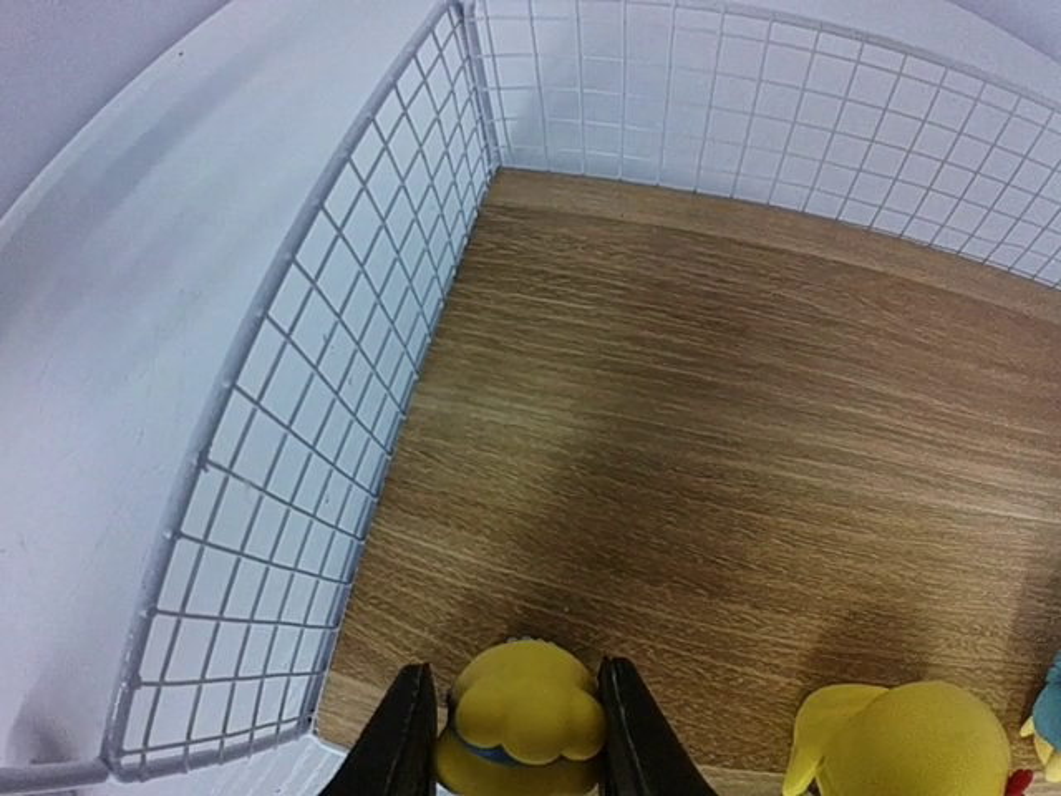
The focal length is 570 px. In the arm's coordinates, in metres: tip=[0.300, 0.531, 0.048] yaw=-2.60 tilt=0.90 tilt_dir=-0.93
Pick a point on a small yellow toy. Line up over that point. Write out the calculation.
Small yellow toy: at (523, 715)
Going straight down, the gripper lands at: (515, 690)
Offset right in the picture ≈ 0.003 m
Offset up in the picture ≈ -0.003 m
Picture right, in the arm's axes = (cos(yaw), sin(yaw)) = (cos(-2.60), sin(-2.60)) = (-0.857, -0.516)
Picture up, in the arm's axes = (-sin(yaw), cos(yaw)) = (0.516, -0.857)
Move = offset right × picture right + offset up × picture up = 0.003 × (-0.857, -0.516) + (-0.003) × (0.516, -0.857) = (-0.004, 0.001) m
New position = tip + move = (0.300, 0.531) + (-0.004, 0.001) = (0.296, 0.532) m
Distance to move = √((-0.004)² + 0.001²) = 0.004 m
Already lined up (within 0.02 m)? 0.004 < 0.02, so yes
